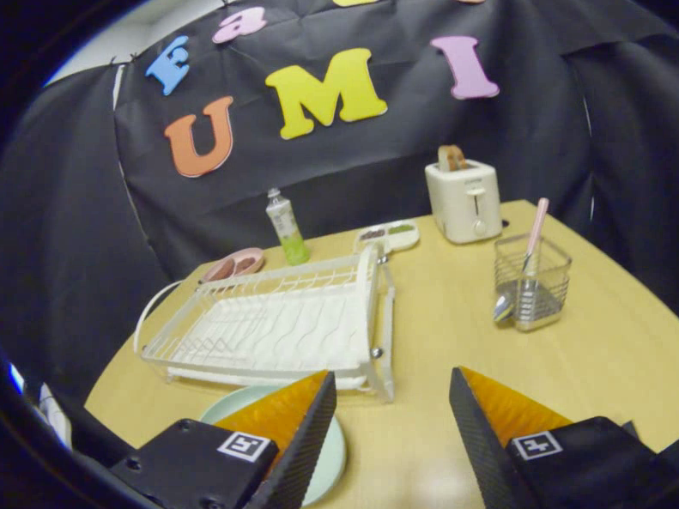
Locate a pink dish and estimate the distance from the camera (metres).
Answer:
(233,263), 0.810 metres

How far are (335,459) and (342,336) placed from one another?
0.208 m

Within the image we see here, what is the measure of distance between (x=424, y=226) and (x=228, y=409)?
2.211ft

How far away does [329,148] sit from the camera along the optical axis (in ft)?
2.653

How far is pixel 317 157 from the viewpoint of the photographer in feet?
2.704

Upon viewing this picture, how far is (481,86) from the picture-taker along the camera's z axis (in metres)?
0.641

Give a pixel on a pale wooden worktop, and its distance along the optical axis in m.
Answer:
(439, 431), 0.191 m

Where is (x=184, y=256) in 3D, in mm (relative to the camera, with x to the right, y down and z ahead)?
(-656, 0, 1020)

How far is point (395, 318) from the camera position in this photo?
0.384 m

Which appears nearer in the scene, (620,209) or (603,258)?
(603,258)

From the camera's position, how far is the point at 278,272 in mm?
518

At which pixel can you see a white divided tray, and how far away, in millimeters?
(388,235), 681 millimeters

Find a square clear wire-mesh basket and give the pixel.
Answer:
(532, 281)

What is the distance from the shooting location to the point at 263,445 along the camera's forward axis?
0.065 metres

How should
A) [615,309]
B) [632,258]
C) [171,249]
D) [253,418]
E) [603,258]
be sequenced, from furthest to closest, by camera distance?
[171,249], [632,258], [603,258], [615,309], [253,418]

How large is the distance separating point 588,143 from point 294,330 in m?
1.131

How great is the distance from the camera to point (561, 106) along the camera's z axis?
0.584 meters

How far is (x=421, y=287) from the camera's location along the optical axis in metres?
0.440

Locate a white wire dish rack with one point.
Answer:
[285, 328]

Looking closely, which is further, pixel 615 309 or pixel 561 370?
pixel 615 309

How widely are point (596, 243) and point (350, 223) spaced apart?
0.947 meters

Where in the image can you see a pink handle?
(536, 225)

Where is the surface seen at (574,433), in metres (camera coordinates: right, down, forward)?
(0.072, 0.068, 0.044)
